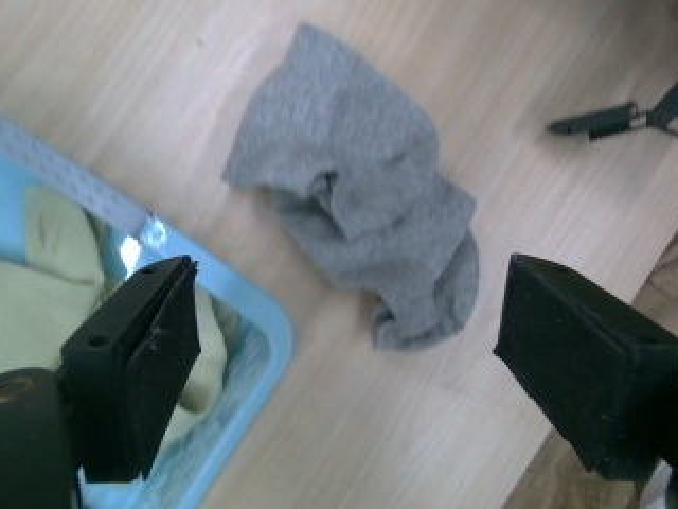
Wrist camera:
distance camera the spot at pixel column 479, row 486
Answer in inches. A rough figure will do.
About 11 in
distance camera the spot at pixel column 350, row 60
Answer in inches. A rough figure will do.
About 9 in
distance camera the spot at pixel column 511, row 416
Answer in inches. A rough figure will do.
About 11 in
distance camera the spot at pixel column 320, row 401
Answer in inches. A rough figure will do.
About 10 in
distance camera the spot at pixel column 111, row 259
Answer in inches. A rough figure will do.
About 9 in
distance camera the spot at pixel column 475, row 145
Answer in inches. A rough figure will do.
About 10 in
